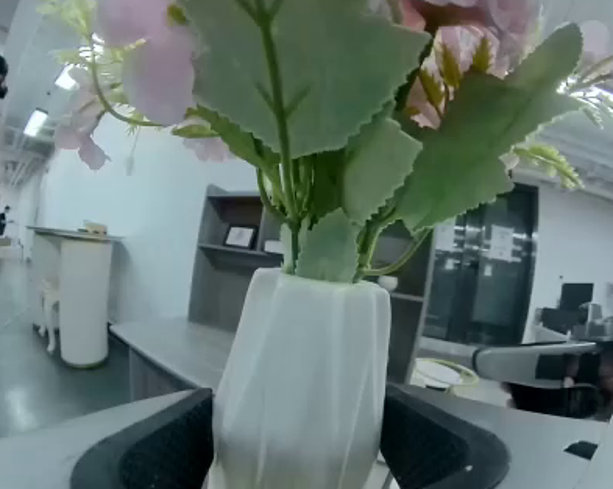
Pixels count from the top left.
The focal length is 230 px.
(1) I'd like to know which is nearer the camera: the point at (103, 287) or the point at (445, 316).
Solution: The point at (103, 287)
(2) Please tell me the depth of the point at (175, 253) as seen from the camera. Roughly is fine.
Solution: 118 cm
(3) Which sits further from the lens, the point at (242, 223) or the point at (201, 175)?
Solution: The point at (201, 175)
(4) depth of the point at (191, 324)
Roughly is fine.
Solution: 87 cm
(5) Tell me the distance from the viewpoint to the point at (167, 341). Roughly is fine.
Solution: 65 cm
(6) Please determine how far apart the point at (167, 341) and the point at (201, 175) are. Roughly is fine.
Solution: 89 cm
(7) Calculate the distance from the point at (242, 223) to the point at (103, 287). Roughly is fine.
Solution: 90 cm
